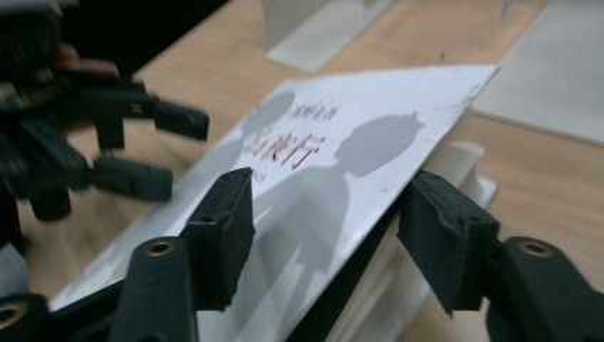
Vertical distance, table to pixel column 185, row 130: 4.3 cm
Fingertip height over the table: 6.8 cm
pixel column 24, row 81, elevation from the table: 11.7 cm
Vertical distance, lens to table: 15.5 cm
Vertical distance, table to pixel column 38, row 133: 10.2 cm
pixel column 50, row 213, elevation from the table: 4.1 cm
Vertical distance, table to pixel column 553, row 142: 0.0 cm
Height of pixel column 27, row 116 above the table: 10.6 cm
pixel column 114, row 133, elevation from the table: 6.1 cm
